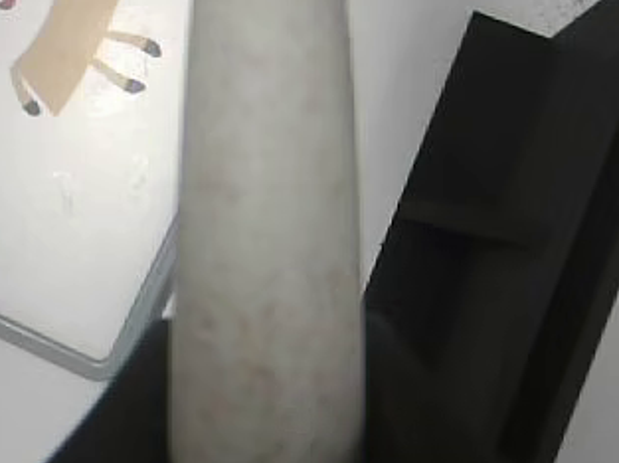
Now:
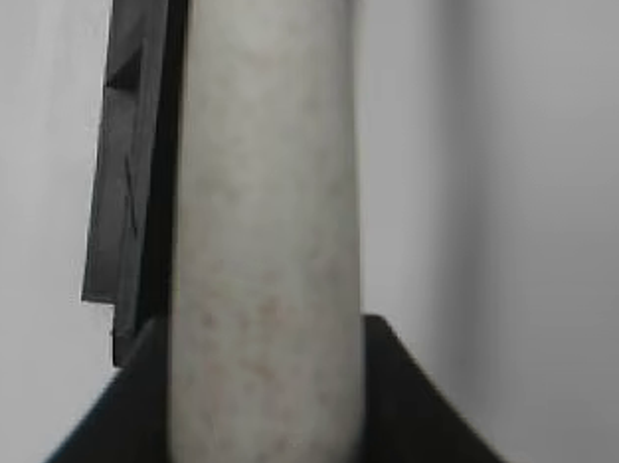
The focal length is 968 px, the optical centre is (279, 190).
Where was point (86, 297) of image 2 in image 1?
hidden
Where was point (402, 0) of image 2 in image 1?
out of view
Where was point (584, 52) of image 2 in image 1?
out of view
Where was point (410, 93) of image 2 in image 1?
out of view
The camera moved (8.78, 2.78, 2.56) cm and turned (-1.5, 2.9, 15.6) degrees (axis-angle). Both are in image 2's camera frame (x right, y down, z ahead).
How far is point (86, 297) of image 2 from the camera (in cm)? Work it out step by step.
In image 1: hidden, so can't triangulate
Depth: about 34.1 cm
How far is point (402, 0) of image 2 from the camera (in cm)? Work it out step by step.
In image 1: out of view, so can't triangulate
Depth: about 34.5 cm
